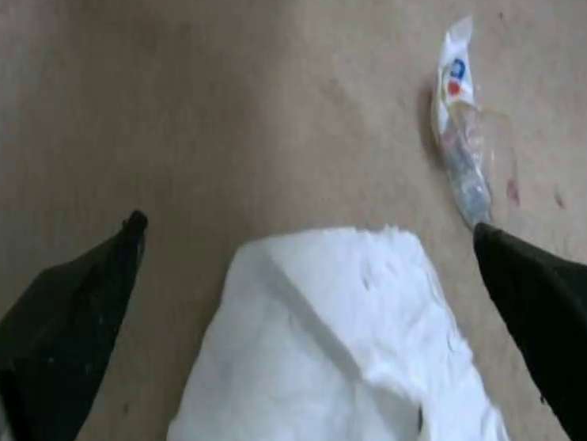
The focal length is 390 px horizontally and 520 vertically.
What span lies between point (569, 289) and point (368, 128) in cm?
19.8

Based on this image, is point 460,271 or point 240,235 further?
point 460,271

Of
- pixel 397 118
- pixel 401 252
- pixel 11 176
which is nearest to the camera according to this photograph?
pixel 11 176

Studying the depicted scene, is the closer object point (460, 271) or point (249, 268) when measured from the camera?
point (249, 268)

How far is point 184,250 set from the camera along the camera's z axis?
0.200 m

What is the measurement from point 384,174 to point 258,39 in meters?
0.111

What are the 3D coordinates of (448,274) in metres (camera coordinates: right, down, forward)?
(0.103, 0.027, 0.259)

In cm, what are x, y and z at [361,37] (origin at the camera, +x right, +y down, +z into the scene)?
(5.3, -10.7, 30.8)

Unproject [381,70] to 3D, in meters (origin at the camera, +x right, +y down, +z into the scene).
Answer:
(0.068, -0.086, 0.304)

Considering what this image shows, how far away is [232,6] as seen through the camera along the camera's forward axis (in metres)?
0.270

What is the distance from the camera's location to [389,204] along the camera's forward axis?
261 millimetres

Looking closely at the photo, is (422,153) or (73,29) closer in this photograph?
(73,29)

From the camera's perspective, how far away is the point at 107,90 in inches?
8.41

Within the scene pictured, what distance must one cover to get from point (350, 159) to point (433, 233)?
69 mm

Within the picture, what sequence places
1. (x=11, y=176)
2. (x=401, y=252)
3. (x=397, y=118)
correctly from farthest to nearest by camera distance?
(x=397, y=118)
(x=401, y=252)
(x=11, y=176)

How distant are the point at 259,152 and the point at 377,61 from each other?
0.416 ft

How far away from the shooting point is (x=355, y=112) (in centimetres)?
27.8

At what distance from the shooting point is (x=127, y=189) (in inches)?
7.83

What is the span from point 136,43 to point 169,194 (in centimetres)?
7.8

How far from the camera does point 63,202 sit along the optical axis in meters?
0.185

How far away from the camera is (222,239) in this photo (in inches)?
8.22

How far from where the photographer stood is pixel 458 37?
30.4 centimetres

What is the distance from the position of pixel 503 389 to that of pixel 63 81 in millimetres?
304
